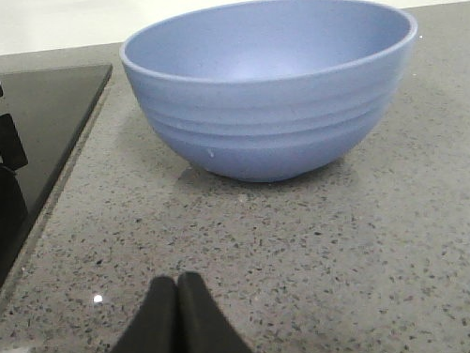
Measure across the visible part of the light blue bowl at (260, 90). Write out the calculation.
Actual span ≈ 11.9 cm
Edge pixels: (141, 106), (401, 74)
Span in the image = √((401 − 141)² + (106 − 74)²) = 262 px
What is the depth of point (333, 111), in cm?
19.2
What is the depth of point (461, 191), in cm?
22.8
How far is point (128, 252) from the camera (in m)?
0.218
